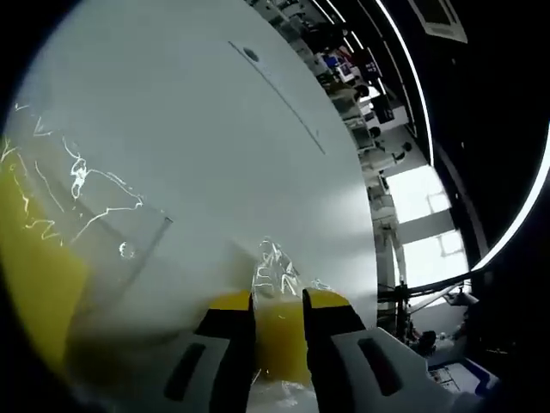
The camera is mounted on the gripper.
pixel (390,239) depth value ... 184.2 centimetres
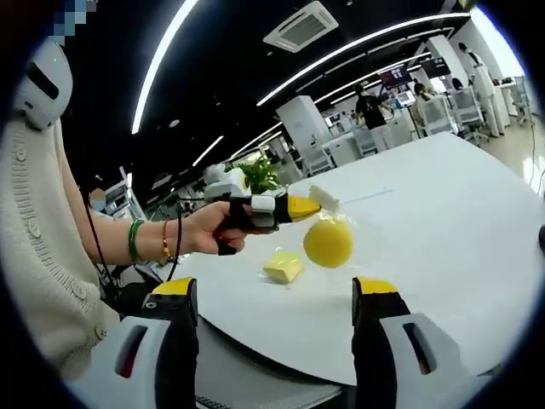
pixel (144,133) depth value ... 275.6 centimetres
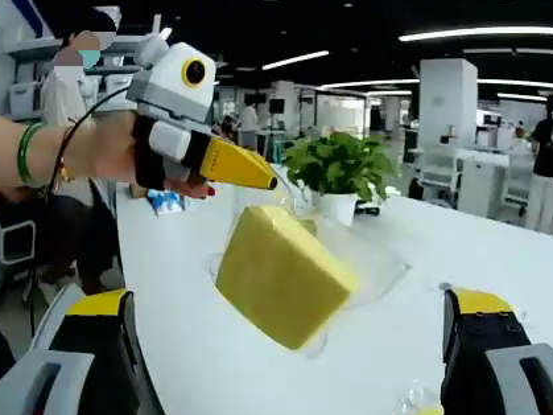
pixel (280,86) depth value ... 623.0 centimetres
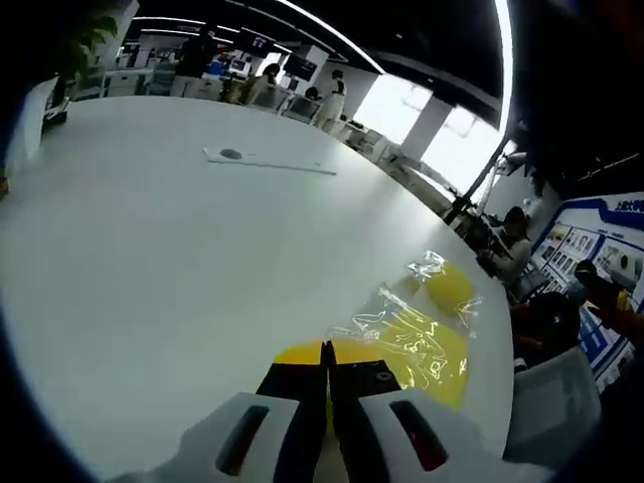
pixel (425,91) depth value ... 394.6 centimetres
